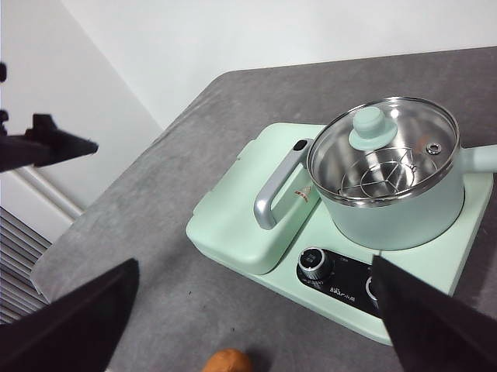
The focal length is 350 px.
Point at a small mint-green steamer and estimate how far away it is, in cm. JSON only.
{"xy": [387, 166], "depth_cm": 36.0}
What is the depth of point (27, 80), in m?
1.260
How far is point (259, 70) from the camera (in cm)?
100.7
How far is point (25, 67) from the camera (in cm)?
124.7
